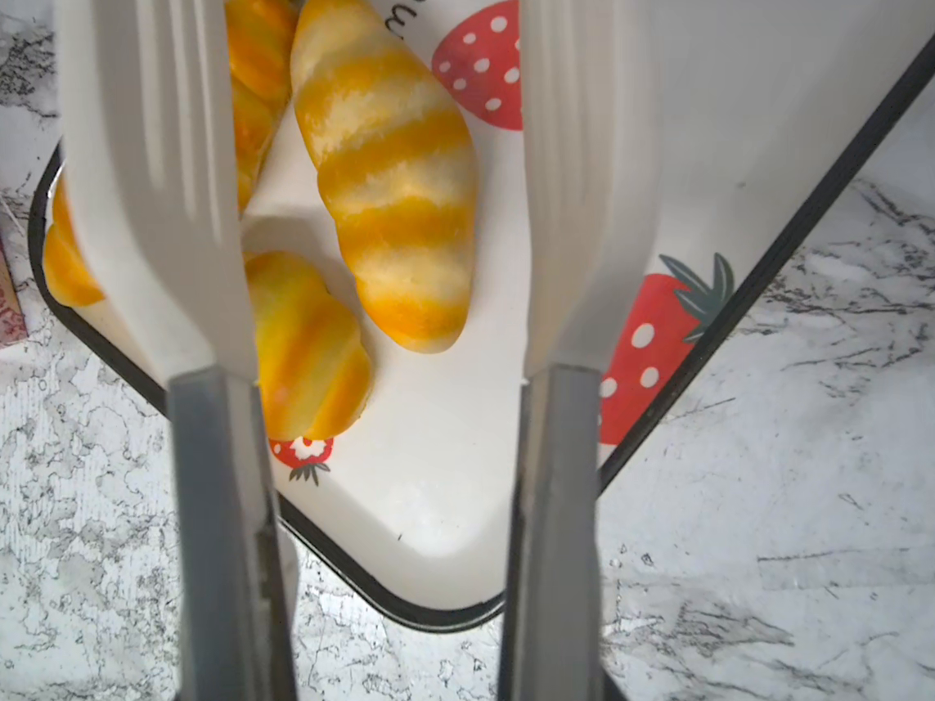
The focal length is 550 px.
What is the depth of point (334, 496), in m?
0.239
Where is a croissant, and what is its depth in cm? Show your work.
Position in the image: (382, 127)
Edge pixels: (319, 190), (471, 141)
Apparent size = √((471 - 319)² + (190 - 141)²) = 160 px
Real size ≈ 5.7 cm
Depth = focal length · real size / apparent size = 550 · 5.7 / 160 = 19.6 cm
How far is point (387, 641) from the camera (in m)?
0.243
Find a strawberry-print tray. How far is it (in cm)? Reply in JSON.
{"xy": [797, 65], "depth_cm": 18.8}
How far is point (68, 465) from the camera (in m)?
0.279
